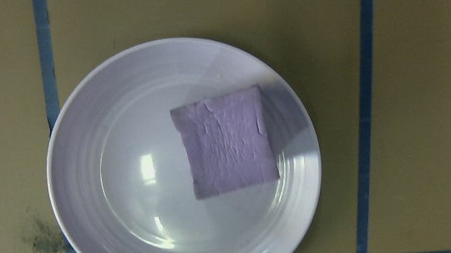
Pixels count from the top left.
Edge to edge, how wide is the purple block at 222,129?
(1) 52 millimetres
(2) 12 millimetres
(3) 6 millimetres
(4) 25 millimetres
1
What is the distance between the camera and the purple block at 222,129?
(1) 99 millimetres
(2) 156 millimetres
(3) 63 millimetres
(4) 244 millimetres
4
